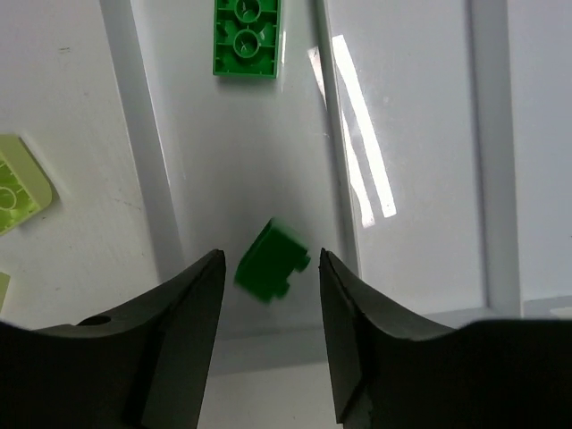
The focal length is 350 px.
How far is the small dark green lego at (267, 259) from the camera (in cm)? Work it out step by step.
Actual span ≈ 2.6 cm
Edges: (250, 247), (289, 275)
Apparent span = √((289 - 250)² + (275 - 247)²) = 48 px
Distance from the camera = focal length · actual span / apparent span = 350 · 2.6 / 48 = 19.0 cm
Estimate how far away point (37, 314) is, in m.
0.23
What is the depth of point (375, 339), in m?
0.06
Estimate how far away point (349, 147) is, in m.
0.20
